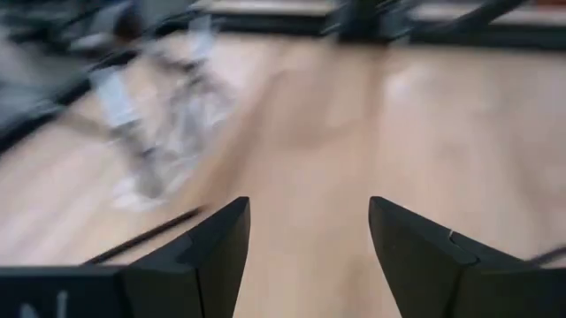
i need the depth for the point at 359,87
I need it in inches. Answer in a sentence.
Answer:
From where the picture was taken, the point at 359,87 is about 14.8in away.
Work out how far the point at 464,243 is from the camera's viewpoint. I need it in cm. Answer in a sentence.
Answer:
From the viewpoint of this photo, the point at 464,243 is 6.9cm away.
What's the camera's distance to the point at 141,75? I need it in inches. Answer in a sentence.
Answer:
The point at 141,75 is at a depth of 17.0in.
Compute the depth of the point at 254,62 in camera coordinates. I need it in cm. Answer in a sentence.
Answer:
Looking through the camera, the point at 254,62 is about 44.0cm away.
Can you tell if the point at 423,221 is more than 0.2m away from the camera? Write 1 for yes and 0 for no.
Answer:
0
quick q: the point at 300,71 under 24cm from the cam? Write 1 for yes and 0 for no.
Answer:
0
